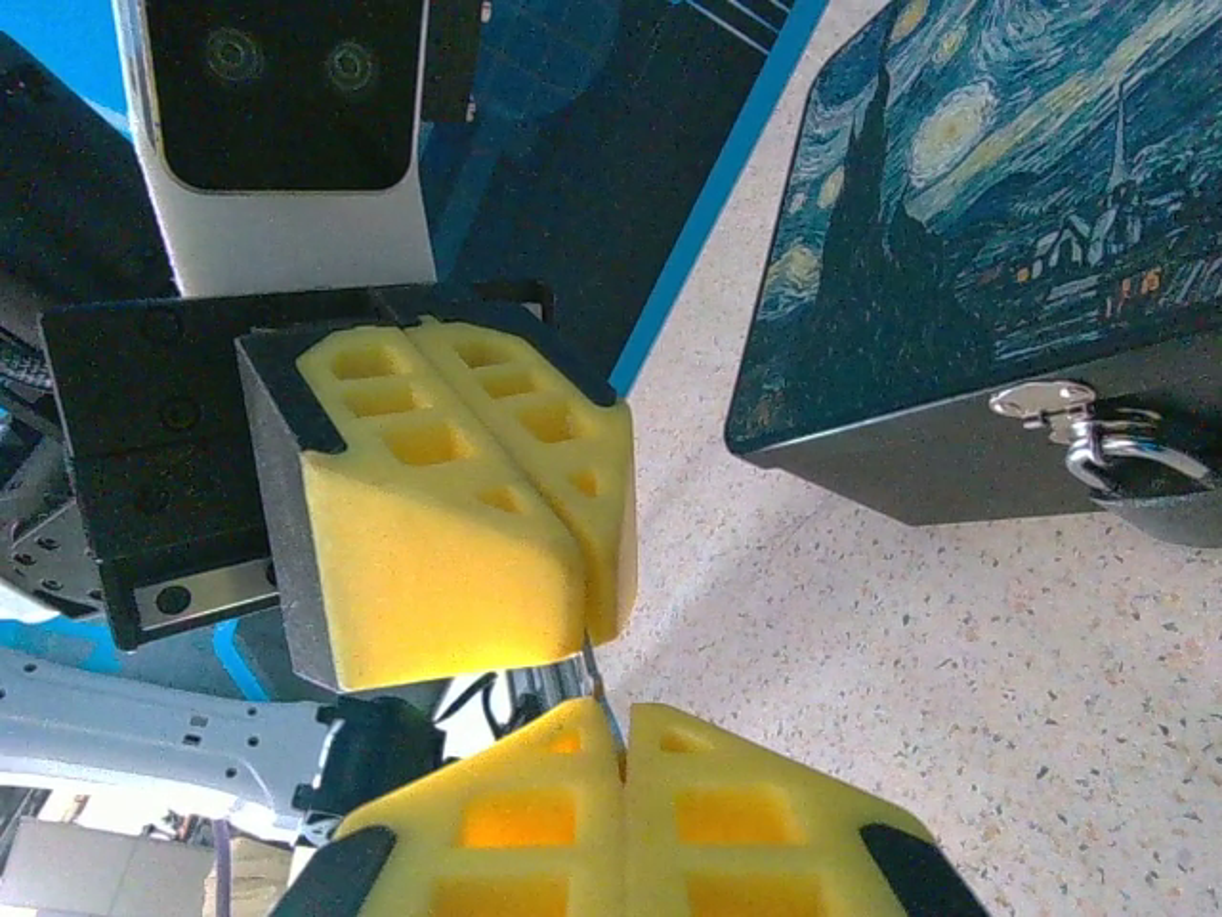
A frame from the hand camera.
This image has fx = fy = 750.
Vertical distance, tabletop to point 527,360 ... 19 cm.
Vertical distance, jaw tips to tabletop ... 17 cm.
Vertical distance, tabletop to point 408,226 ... 21 cm.
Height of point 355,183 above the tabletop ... 22 cm.
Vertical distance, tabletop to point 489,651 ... 18 cm.
